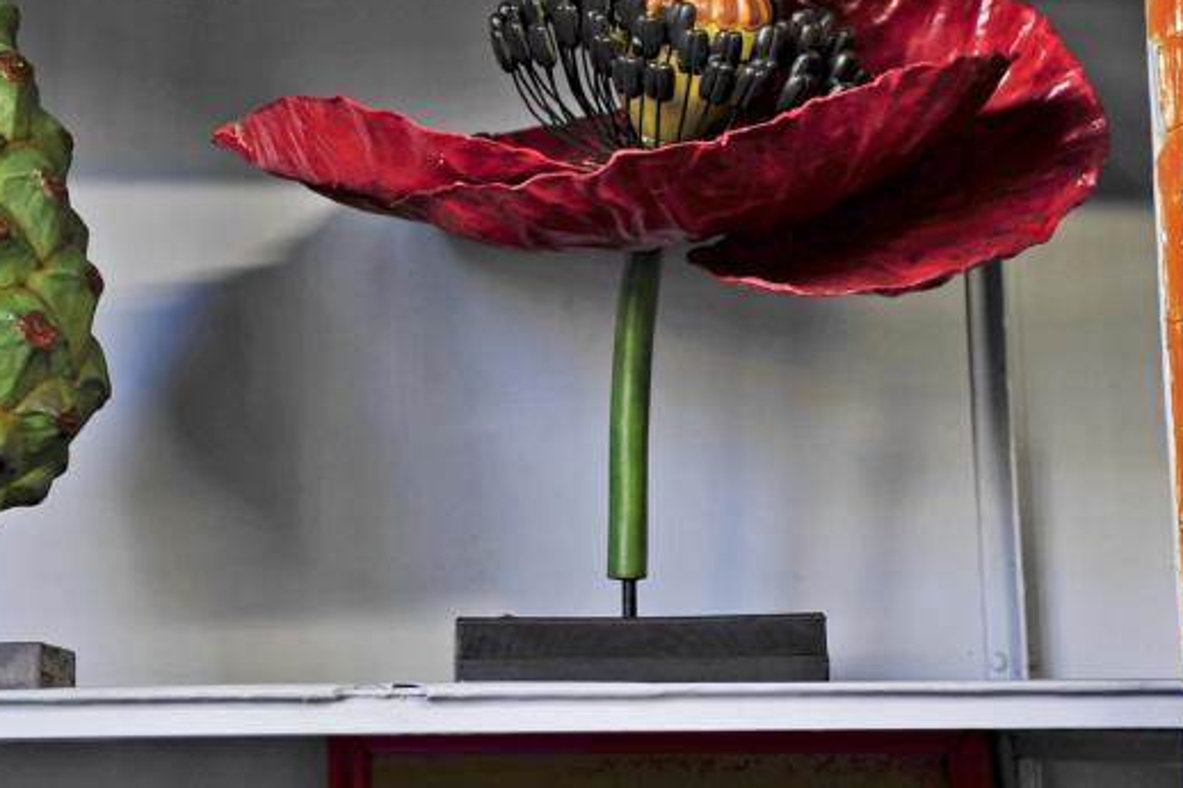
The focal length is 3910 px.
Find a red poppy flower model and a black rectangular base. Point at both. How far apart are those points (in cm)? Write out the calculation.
Red poppy flower model: pixel (734, 142), depth: about 187.2 cm
Black rectangular base: pixel (642, 649), depth: about 192.8 cm
Offset across the image: about 25.2 cm
Depth offset = 192.8 - 187.2 = 5.6 cm
Total distance = sqrt(offset across the image^2 + depth offset^2) = sqrt(25.2^2 + 5.6^2) = 25.8 cm
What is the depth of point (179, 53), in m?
2.272
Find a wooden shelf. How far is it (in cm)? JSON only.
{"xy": [391, 706], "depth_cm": 183.9}
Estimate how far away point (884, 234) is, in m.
2.030
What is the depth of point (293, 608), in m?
2.207
